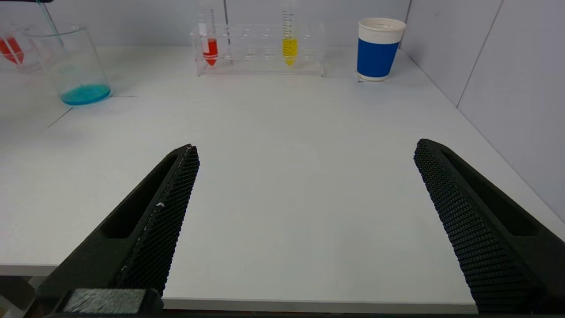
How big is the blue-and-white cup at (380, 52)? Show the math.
True span ≈ 10.9 cm
Edges: (379, 80), (382, 18)
Span in pixels = √((382 − 379)² + (80 − 18)²) = 62 px
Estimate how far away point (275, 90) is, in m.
0.49
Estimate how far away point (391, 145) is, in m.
0.36
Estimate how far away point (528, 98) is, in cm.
31.3
